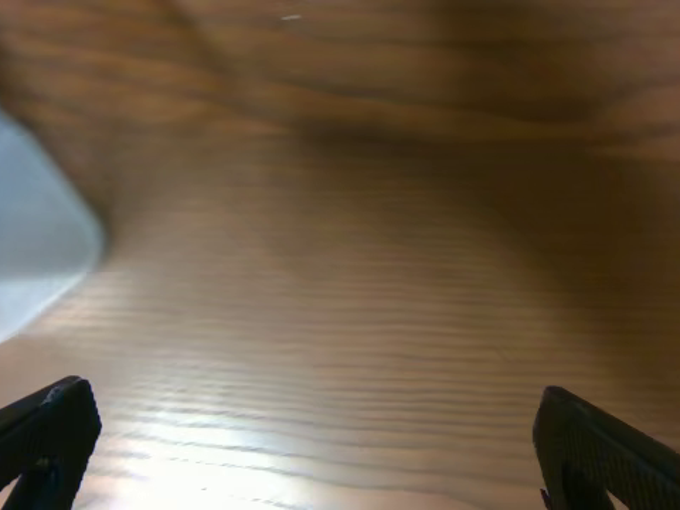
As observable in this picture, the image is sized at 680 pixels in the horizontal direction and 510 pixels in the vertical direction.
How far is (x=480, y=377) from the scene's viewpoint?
0.735 ft

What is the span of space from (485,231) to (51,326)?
211 millimetres

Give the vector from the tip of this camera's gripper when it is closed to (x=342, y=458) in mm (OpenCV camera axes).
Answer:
(7, 62, 123)

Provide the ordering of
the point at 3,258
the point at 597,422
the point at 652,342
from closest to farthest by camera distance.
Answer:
the point at 597,422
the point at 3,258
the point at 652,342

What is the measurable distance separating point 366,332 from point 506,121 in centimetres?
12.2

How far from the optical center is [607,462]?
75mm

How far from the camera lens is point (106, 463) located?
0.209 m

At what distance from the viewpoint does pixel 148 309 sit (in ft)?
0.694

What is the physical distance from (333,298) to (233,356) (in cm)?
5.5

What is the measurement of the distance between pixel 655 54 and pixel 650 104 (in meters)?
0.025

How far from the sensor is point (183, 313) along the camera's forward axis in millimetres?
213

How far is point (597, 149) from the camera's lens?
23.0 centimetres

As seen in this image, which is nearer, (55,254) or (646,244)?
(55,254)

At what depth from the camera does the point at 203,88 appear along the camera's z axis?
0.216 m

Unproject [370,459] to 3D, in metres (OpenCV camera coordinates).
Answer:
(0.014, 0.097, 0.219)

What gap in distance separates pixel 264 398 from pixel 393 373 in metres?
0.062

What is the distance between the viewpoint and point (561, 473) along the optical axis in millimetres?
87

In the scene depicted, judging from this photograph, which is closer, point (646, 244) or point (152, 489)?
point (152, 489)

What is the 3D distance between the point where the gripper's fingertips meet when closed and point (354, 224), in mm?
135

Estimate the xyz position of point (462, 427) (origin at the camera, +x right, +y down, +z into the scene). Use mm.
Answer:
(58, 82, 223)

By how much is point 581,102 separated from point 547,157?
0.032 metres

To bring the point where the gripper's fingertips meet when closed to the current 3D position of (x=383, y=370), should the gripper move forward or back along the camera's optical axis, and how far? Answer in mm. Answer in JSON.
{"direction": "forward", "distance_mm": 125}

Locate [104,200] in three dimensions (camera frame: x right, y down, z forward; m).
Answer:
(-0.112, -0.026, 0.211)

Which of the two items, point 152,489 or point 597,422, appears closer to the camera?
point 597,422

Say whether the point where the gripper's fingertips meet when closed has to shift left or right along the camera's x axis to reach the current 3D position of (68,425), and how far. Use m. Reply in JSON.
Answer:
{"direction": "left", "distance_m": 0.044}

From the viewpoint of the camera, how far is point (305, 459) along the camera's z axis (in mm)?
216

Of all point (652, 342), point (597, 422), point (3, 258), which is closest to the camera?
point (597, 422)
